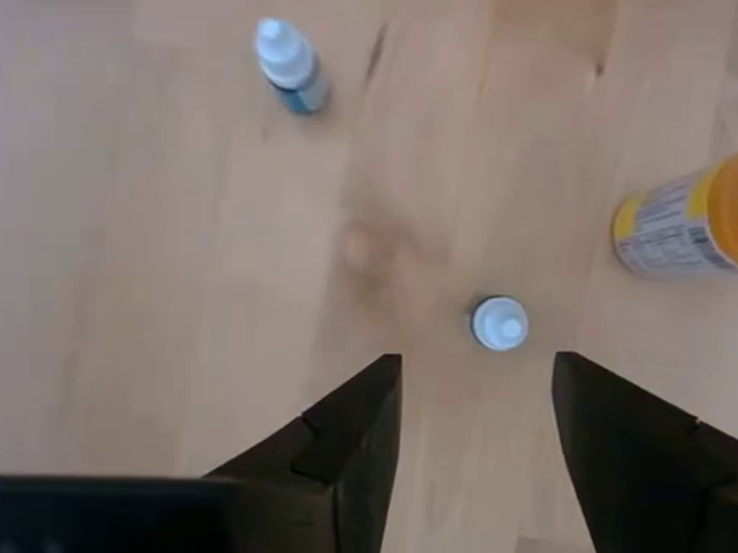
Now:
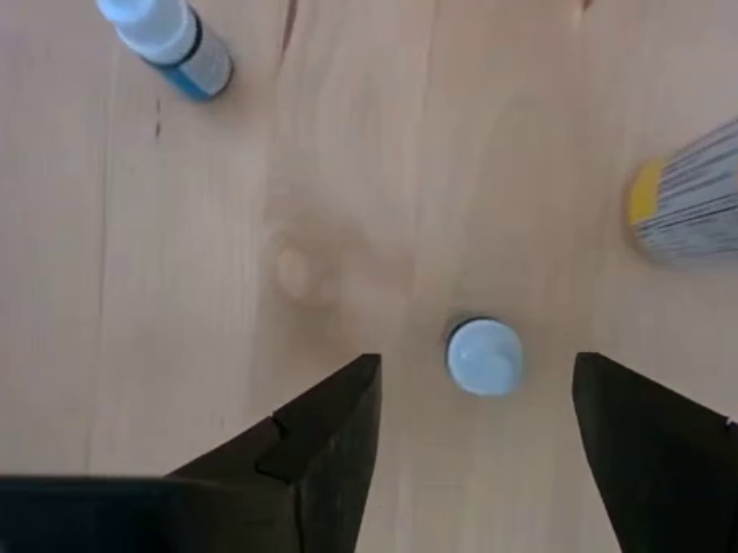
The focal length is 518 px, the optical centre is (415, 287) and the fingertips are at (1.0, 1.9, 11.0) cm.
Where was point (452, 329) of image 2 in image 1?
[476, 303]
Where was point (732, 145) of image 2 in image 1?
[682, 193]
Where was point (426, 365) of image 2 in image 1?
[453, 330]
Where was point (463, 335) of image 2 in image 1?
[485, 307]
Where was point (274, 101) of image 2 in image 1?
[357, 120]
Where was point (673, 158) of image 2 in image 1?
[648, 195]
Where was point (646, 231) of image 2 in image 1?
[625, 247]
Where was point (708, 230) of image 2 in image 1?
[664, 249]
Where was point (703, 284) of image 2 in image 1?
[665, 289]
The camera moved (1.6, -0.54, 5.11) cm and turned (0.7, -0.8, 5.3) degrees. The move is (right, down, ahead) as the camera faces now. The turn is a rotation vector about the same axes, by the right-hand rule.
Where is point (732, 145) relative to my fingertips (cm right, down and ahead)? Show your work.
Same point in image 1: (682, 193)
Lens distortion: small
Corrected for the turn = (682, 193) rotated by (-0.7, 0.8, -5.3) degrees = (681, 174)
Shift in x = 681 - 732 = -51 px
Pixels from centre = 681 - 415 = 266 px
Depth = (focal length * move right - pixels from centre * move ahead) / shift = (518 * 1.6 - 266 * 5.11) / (-51) = (828.8 - 1359.26) / (-51) = -530.46 / (-51) = 10.4 cm
Right of the camera = (x - centre x) * depth / focal length = (732 - 415) * 10.4 / 518 = 6.4 cm
Down from the camera = (y - centre y) * depth / focal length = (145 - 287) * 10.4 / 518 = -2.9 cm
Offset = (right, down, depth) - fingertips = (6.4, -2.9, 10.4) - (1.0, 1.9, 11.0) = (5.4, -4.8, -0.6) cm
Between the fingers? no
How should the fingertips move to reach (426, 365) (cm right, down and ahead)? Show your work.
Same point in image 1: (453, 330)
Lens distortion: small
Corrected for the turn = (453, 330) rotated by (-0.7, 0.8, -5.3) degrees = (464, 332)
Shift in x = 464 - 426 = 38 px
Pixels from centre = 464 - 415 = 49 px
Depth = (focal length * move right - pixels from centre * move ahead) / shift = (518 * 1.6 - 49 * 5.11) / 38 = (828.8 - 250.39) / 38 = 578.41 / 38 = 15.2 cm
Right of the camera = (x - centre x) * depth / focal length = (426 - 415) * 15.2 / 518 = 0.3 cm
Down from the camera = (y - centre y) * depth / focal length = (365 - 287) * 15.2 / 518 = 2.3 cm
Offset = (right, down, depth) - fingertips = (0.3, 2.3, 15.2) - (1.0, 1.9, 11.0) = (-0.7, 0.4, 4.2) cm
Between the fingers? no
